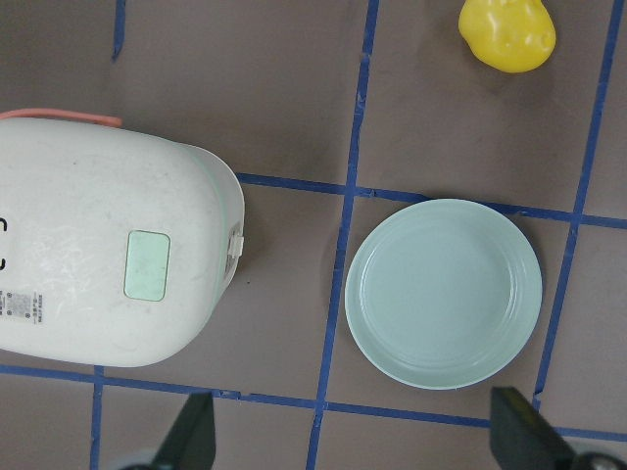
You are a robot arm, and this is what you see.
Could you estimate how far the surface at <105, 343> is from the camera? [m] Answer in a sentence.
The range from the camera to the surface at <105, 343> is 0.298 m.
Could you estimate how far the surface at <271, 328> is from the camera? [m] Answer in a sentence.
The range from the camera to the surface at <271, 328> is 0.491 m.
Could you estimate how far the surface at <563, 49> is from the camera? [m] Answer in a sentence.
The range from the camera to the surface at <563, 49> is 0.449 m.
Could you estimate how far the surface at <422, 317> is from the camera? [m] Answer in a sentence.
The range from the camera to the surface at <422, 317> is 0.481 m.
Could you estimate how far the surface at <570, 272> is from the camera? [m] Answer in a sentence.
The range from the camera to the surface at <570, 272> is 0.484 m.
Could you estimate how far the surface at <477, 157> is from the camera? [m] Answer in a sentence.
The range from the camera to the surface at <477, 157> is 0.465 m.
